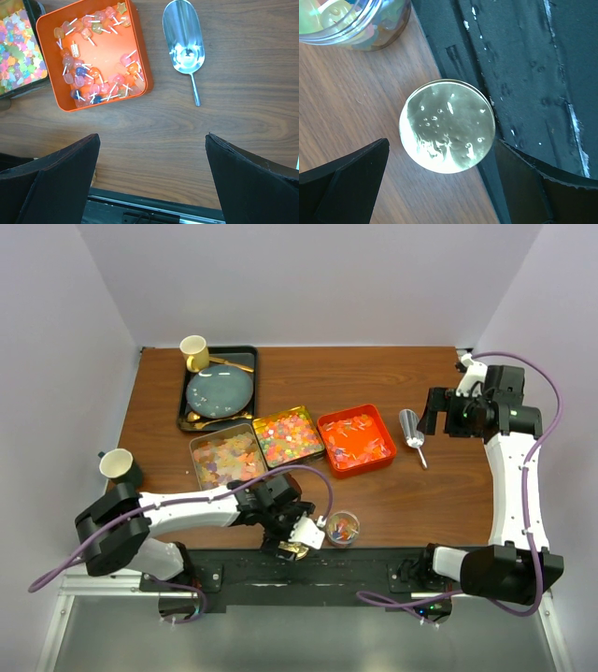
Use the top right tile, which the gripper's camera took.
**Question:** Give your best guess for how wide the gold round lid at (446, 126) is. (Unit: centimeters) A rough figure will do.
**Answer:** Around 8 centimeters across.

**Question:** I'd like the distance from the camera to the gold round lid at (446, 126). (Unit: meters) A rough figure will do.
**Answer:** The gold round lid at (446, 126) sits about 0.15 meters away.

